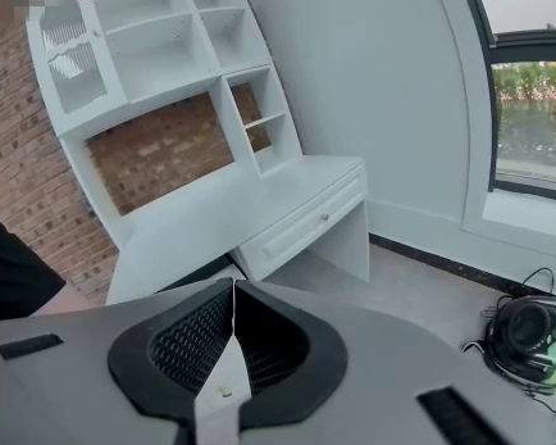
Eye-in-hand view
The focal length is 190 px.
the spot at pixel column 104, row 135 compared to the spot at pixel column 310, row 268, nearer: The spot at pixel column 104, row 135.
sensor-to-brick wall at column 163, row 142 distance: 832 millimeters.
the spot at pixel column 179, row 135-the spot at pixel column 285, row 254 closer to camera: The spot at pixel column 285, row 254.
the spot at pixel column 327, row 12 depth estimate: 635 millimeters.
line length the brick wall at column 163, row 142 to the spot at pixel column 104, row 135: 312 millimeters.
